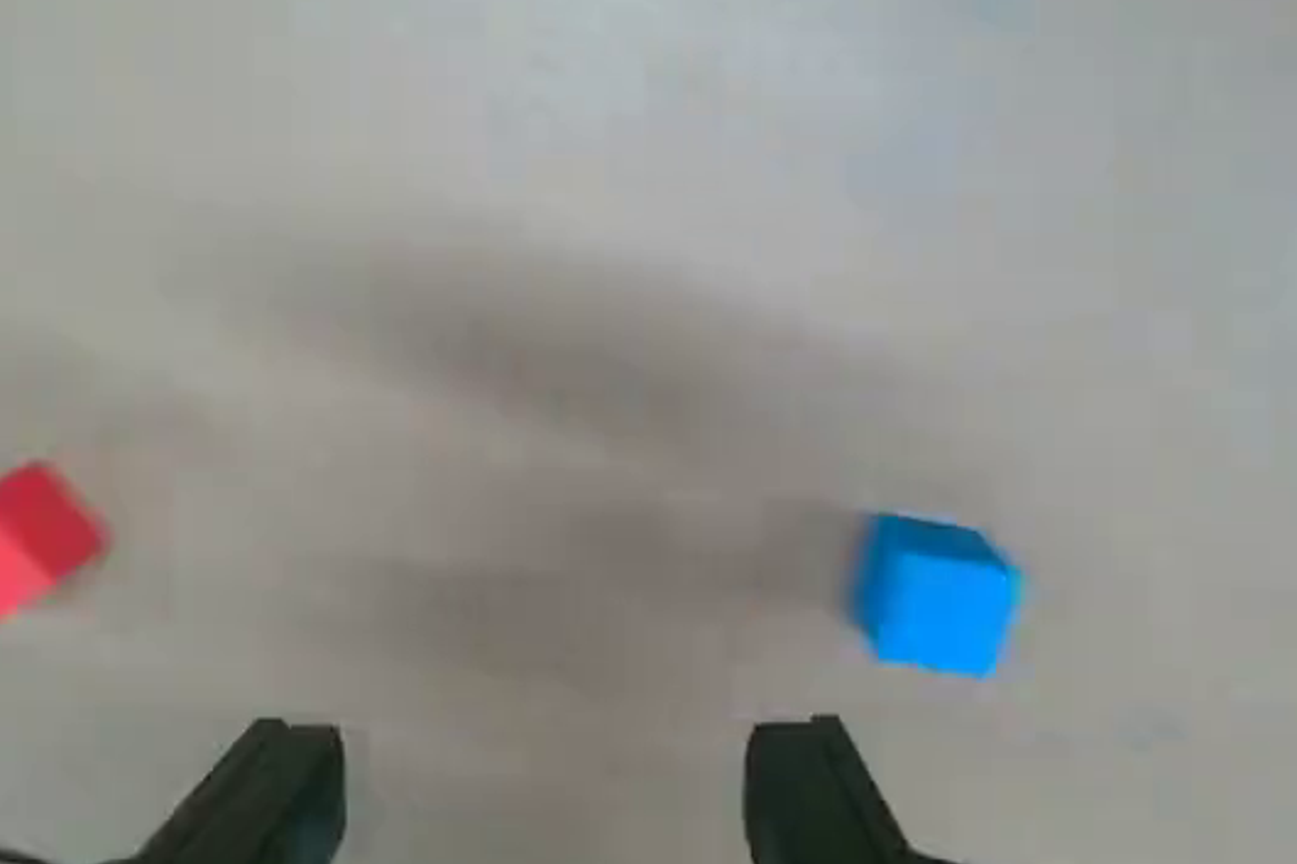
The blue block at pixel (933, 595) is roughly 5.4 cm across.
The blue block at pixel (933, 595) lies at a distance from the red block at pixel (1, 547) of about 27.0 cm.
